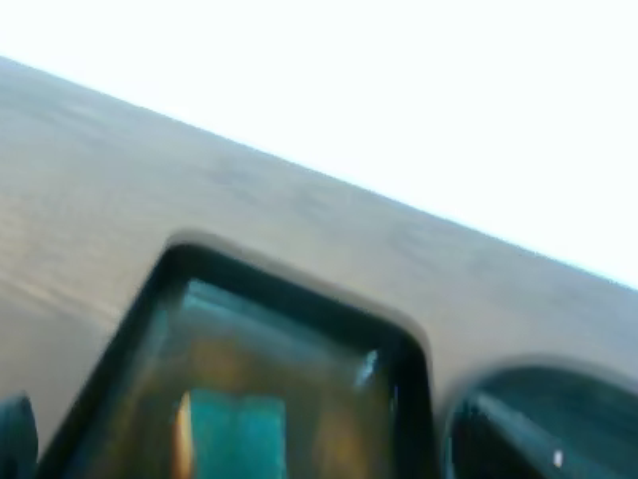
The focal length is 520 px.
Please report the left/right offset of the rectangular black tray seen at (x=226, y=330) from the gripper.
Left: 13 millimetres.
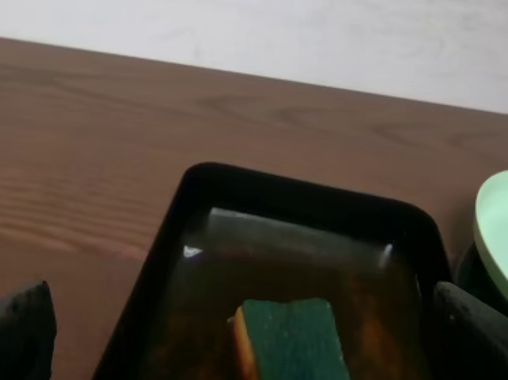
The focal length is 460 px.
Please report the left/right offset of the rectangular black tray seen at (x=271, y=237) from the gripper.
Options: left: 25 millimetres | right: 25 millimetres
right: 25 millimetres
